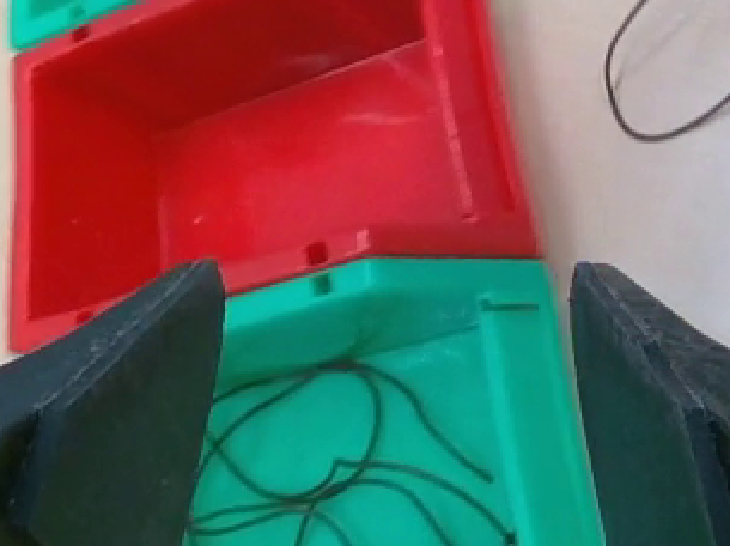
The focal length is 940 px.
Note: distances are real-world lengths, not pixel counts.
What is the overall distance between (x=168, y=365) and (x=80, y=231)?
254mm

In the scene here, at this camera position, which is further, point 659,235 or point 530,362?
point 659,235

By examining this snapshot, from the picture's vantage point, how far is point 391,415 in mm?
348

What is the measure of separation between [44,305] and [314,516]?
123mm

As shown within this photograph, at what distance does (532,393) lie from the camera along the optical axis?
0.947 ft

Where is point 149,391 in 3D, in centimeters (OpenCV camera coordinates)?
(-2.6, 1.4, 11.9)

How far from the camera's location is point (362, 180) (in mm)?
375

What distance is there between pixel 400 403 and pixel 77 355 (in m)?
0.248

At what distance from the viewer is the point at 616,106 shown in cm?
33.4

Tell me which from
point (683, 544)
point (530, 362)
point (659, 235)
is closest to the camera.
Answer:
point (683, 544)

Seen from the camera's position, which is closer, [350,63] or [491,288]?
[491,288]

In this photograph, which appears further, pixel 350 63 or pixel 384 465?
pixel 350 63

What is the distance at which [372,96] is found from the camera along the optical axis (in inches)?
14.95

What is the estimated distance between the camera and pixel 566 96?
1.126 ft

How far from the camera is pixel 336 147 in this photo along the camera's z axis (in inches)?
15.08

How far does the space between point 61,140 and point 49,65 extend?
0.094 feet

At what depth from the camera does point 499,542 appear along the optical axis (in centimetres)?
32.1

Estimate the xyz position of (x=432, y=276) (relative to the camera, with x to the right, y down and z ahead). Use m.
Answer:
(0.021, 0.001, 0.286)

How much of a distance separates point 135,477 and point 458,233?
191 mm

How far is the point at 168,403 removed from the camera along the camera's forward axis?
0.419 feet

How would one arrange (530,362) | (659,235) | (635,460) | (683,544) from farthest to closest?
(659,235), (530,362), (635,460), (683,544)

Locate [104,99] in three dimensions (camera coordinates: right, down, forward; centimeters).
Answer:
(-10.7, -7.2, 38.7)

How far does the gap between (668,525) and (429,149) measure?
27.7cm
